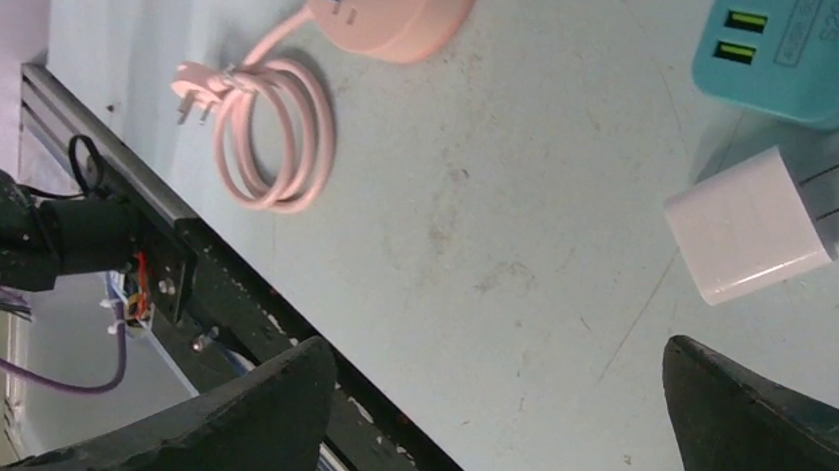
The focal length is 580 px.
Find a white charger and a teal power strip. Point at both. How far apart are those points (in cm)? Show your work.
White charger: at (744, 227), depth: about 19.0 cm
Teal power strip: at (808, 7), depth: about 16.8 cm
Gap in the image plane: about 6.4 cm
Depth gap = 19.0 - 16.8 = 2.2 cm
Distance = sqrt(gap in the image plane^2 + depth gap^2) = sqrt(6.4^2 + 2.2^2) = 6.8 cm
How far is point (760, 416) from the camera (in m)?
0.092
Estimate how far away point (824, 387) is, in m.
0.206
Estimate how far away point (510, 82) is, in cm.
26.8
